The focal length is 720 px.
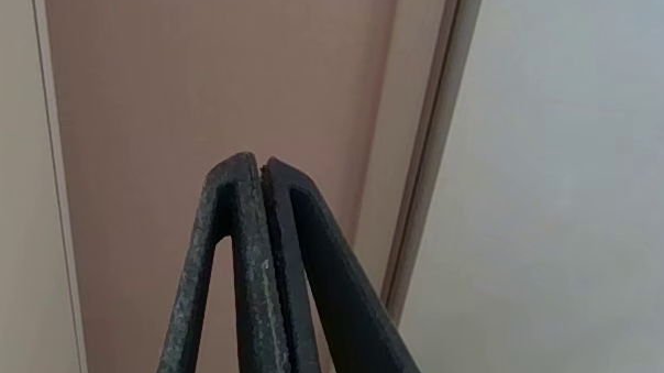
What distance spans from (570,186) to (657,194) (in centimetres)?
6.7

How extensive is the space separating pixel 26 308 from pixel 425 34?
1.198 ft

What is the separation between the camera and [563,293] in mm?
655

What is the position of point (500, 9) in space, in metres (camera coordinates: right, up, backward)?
(0.108, 0.117, -0.506)

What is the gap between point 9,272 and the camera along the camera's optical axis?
455 mm

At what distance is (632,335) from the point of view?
0.69 meters

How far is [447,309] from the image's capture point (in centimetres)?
66.0

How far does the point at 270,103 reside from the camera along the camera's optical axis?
61.5cm

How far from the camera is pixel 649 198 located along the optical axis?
604mm

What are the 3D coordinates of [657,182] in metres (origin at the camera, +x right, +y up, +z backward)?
(0.241, 0.002, -0.595)

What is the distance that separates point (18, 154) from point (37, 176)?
55 mm

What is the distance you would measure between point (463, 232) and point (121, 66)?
1.029ft

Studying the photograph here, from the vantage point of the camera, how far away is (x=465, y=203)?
1.944 ft

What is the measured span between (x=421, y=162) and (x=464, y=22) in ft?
0.42

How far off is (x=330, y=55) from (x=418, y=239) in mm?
168

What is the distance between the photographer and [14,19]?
457 millimetres

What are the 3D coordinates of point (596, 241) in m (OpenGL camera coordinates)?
(0.208, -0.045, -0.625)

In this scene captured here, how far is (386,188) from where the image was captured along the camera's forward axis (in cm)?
64.2
